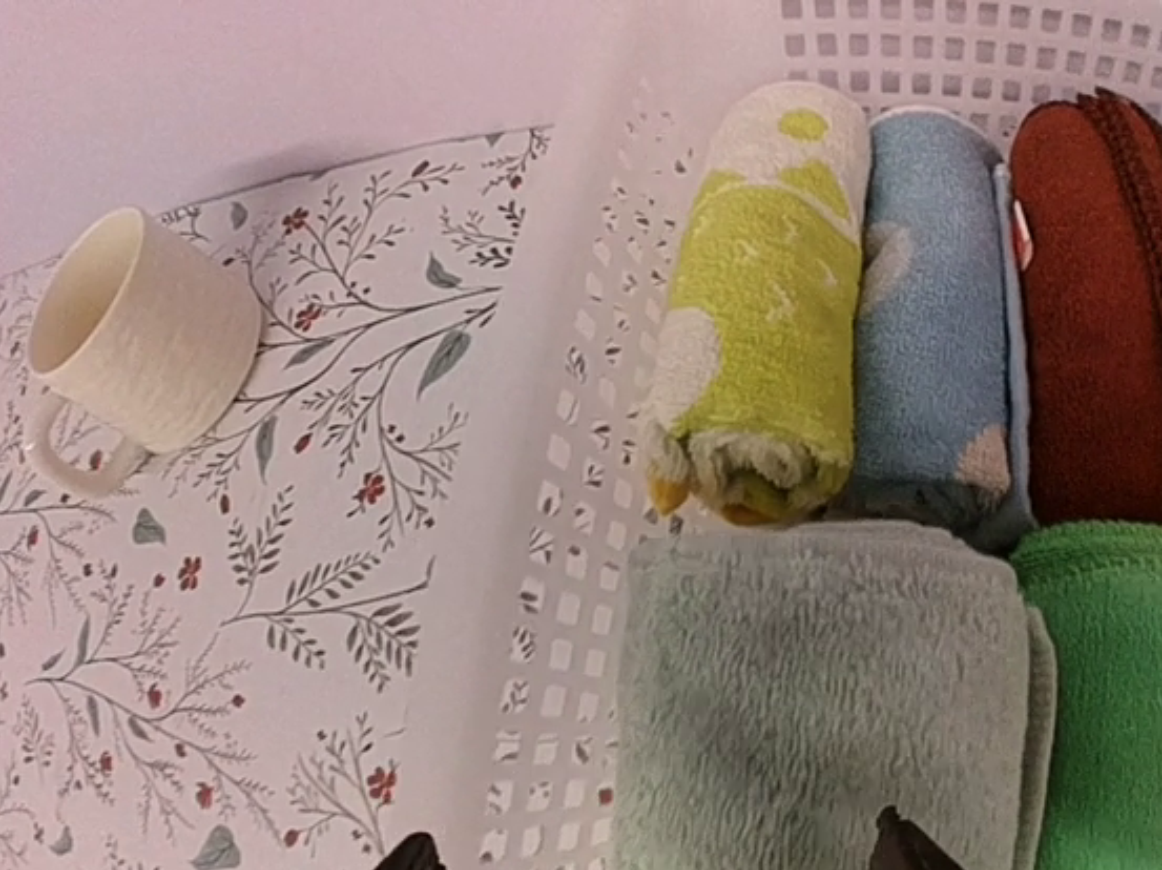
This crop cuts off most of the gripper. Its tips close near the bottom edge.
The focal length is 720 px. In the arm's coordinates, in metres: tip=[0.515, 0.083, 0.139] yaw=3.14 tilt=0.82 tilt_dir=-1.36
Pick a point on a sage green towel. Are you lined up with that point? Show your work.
Sage green towel: at (822, 677)
Where the gripper would land if it went straight down: (682, 850)
Gap right in the image ≈ 0.024 m
Gap up in the image ≈ 0.028 m
Image right, in the arm's axes = (cos(yaw), sin(yaw)) = (cos(3.14), sin(3.14)) = (-1.000, 0.002)
Image up, in the arm's axes = (-sin(yaw), cos(yaw)) = (-0.002, -1.000)
Move = gap right × image right + gap up × image up = 0.024 × (-1.000, 0.002) + 0.028 × (-0.002, -1.000) = (-0.024, -0.028) m
New position = tip + move = (0.515, 0.083) + (-0.024, -0.028) = (0.491, 0.055) m
Length of the move = √((-0.024)² + (-0.028)²) = 0.037 m
Lined up (within 0.02 m)? 0.037 ≥ 0.02, so no
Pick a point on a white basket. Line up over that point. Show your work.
White basket: at (658, 85)
Where the gripper would land if it went straight down: (682, 850)
Gap right in the image ≈ -0.001 m
Gap up in the image ≈ 0.193 m
Image right, in the arm's axes = (cos(yaw), sin(yaw)) = (cos(3.14), sin(3.14)) = (-1.000, 0.002)
Image up, in the arm's axes = (-sin(yaw), cos(yaw)) = (-0.002, -1.000)
Move = gap right × image right + gap up × image up = -0.001 × (-1.000, 0.002) + 0.193 × (-0.002, -1.000) = (0.001, -0.193) m
New position = tip + move = (0.515, 0.083) + (0.001, -0.193) = (0.516, -0.110) m
Length of the move = √(0.001² + (-0.193)²) = 0.193 m
Lined up already (within 0.02 m)? 0.193 ≥ 0.02, so no
